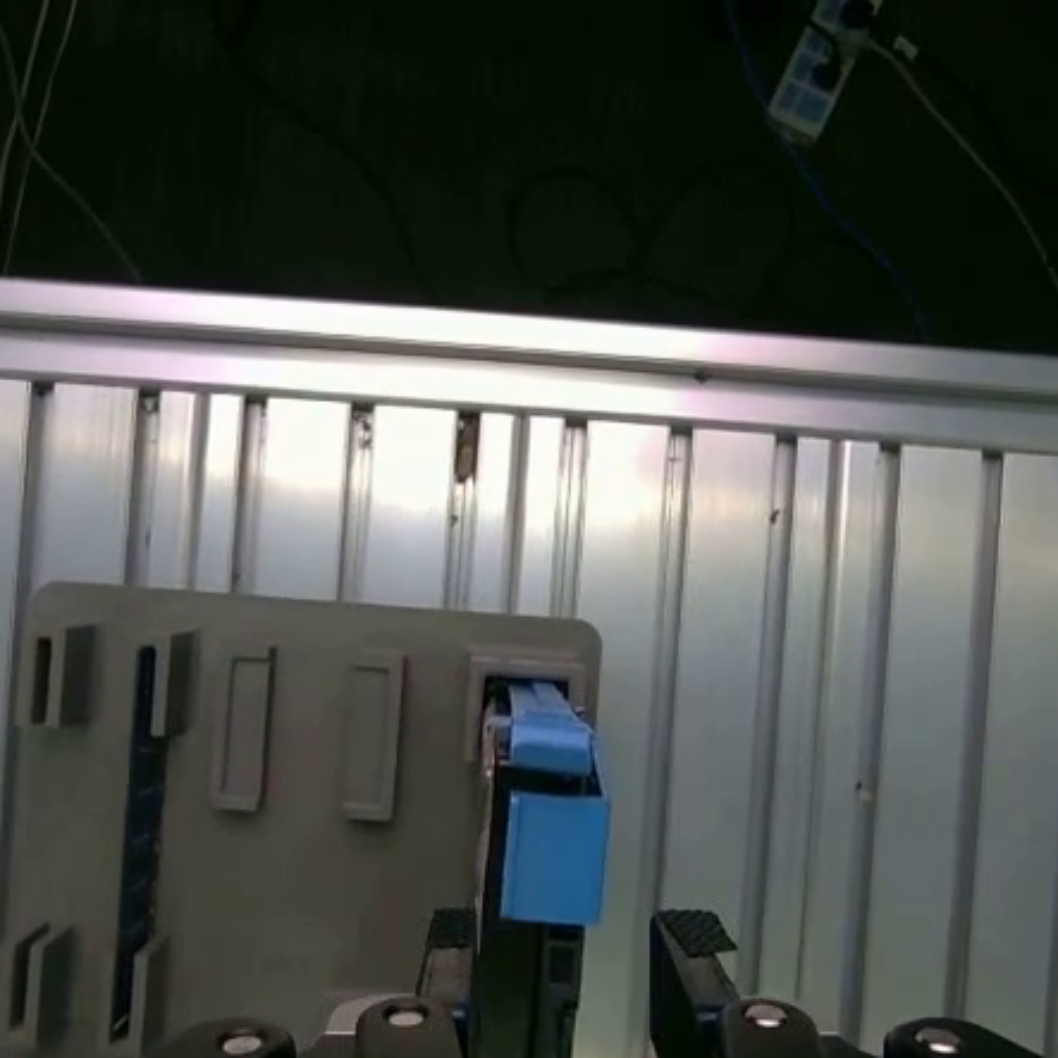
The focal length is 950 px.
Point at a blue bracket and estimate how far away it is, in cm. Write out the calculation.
Location: (555, 829)
Opposite edges: (508, 803), (606, 805)
Size in the image = sqrt((606 - 508)^2 + (805 - 803)^2) = 98 px
Actual size: about 2.0 cm
Depth = focal length * actual size / size in the image = 950 * 2.0 / 98 = 19.4 cm
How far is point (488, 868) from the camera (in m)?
0.197
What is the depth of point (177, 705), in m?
0.332
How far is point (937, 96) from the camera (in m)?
1.201
